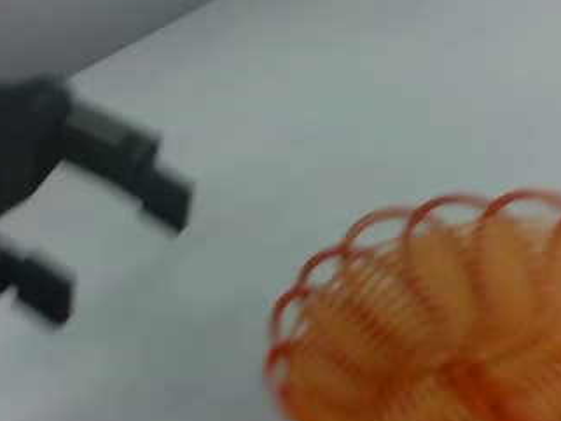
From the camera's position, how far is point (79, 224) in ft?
2.003

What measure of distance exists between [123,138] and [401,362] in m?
0.139

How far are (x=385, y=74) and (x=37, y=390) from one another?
0.280 meters

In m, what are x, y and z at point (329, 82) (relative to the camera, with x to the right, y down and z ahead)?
(0.030, -0.077, 0.649)

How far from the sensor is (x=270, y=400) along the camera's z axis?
0.426 metres

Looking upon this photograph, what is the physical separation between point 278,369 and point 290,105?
282 millimetres

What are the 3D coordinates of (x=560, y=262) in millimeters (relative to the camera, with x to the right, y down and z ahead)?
(103, 20, 393)

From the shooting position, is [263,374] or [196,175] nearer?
[263,374]

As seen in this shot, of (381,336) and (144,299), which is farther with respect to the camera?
(144,299)

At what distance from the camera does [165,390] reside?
45.7 cm

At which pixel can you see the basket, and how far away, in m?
[525,388], 0.373 m

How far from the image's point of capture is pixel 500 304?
405mm

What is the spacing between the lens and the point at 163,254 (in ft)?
1.803

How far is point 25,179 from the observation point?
1.257ft

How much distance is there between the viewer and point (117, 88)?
76.5 centimetres

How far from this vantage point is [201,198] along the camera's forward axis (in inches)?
23.04

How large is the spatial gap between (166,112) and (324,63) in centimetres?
10.9
